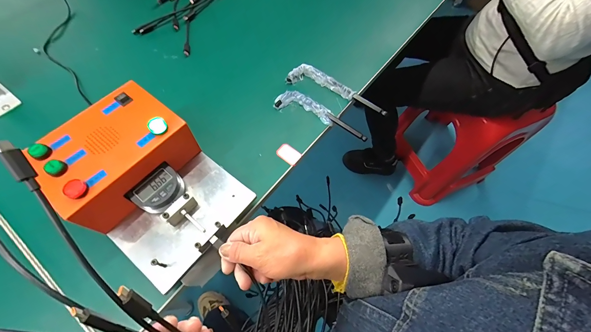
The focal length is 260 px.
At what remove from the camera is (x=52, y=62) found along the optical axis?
462 mm

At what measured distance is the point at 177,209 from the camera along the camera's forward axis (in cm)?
30.3

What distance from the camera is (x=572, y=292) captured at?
14.5 centimetres

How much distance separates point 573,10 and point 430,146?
100.1cm

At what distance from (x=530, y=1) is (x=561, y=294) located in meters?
0.594

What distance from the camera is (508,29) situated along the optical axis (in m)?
0.637

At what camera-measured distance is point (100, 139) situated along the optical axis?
0.292m

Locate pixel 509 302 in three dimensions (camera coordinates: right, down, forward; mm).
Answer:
(139, 88, 167)

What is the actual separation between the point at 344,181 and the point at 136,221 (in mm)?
1042

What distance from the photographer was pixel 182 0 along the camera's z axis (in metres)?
0.555

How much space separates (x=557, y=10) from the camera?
0.462 metres

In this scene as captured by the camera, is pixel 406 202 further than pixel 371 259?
Yes

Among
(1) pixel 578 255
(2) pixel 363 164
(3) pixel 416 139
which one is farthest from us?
(3) pixel 416 139

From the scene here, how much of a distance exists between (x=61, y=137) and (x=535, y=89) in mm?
950

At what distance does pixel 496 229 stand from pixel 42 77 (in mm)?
701

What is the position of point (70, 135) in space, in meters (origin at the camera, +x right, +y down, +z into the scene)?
(-0.254, -0.035, 0.291)

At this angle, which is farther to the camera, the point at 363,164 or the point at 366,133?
the point at 363,164

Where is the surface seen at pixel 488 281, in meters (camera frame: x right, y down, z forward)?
(0.135, 0.081, 0.182)

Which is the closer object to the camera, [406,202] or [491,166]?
[491,166]

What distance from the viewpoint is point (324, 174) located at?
1.254m

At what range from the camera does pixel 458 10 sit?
80.45 inches

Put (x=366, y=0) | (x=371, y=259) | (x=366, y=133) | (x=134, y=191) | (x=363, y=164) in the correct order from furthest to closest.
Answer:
(x=363, y=164) → (x=366, y=133) → (x=366, y=0) → (x=134, y=191) → (x=371, y=259)

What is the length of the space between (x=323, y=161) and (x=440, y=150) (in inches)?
25.89
